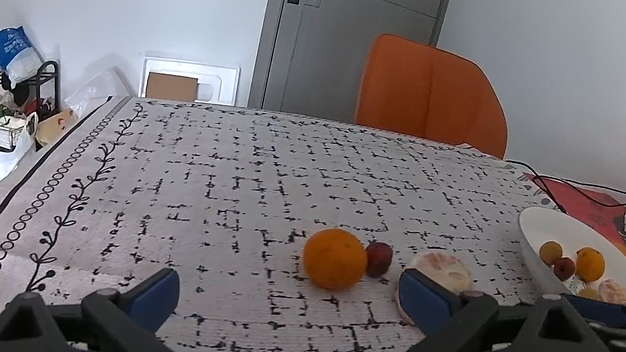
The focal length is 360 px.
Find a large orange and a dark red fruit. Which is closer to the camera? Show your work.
Large orange: pixel (332, 255), depth ≈ 22.7 cm
Dark red fruit: pixel (378, 253), depth ≈ 25.5 cm
Depths: 22.7 < 25.5
Answer: large orange
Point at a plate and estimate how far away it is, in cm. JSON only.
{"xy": [540, 225], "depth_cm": 34.1}
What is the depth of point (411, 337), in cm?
21.1
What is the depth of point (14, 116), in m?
1.206
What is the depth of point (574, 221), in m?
0.348
